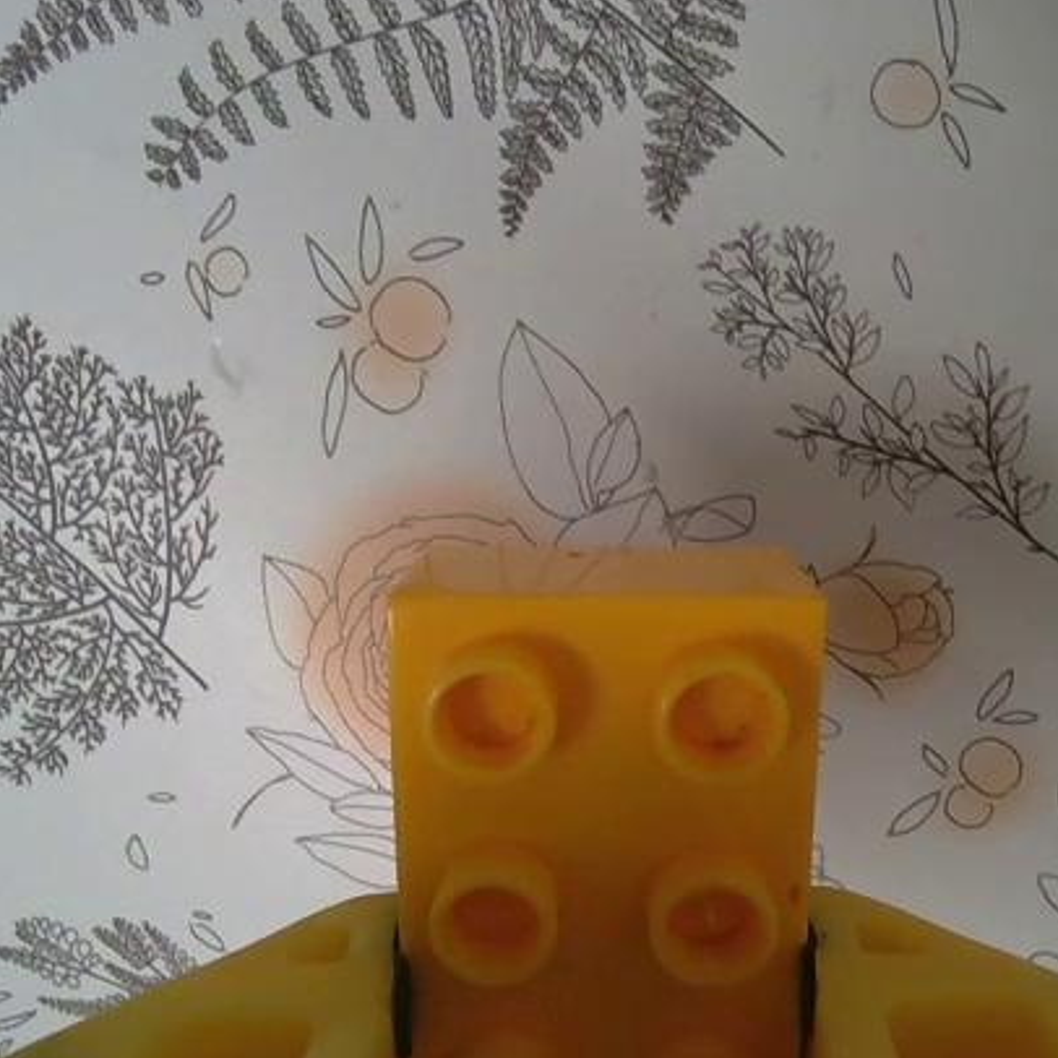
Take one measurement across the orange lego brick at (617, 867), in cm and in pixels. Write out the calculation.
True size ≈ 3.3 cm
Edge pixels: (400, 867), (809, 867)
Size in the image = 809 - 400 = 409 px
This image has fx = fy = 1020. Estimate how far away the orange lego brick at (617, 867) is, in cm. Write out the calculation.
Depth = focal length * true size / size in the image = 1020 * 3.3 / 409 = 8.2 cm
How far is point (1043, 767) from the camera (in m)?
0.137
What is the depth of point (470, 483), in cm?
13.4
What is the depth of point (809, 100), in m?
0.123
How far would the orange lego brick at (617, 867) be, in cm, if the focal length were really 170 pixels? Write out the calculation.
Depth = focal length * true size / size in the image = 170 * 3.3 / 409 = 1.4 cm
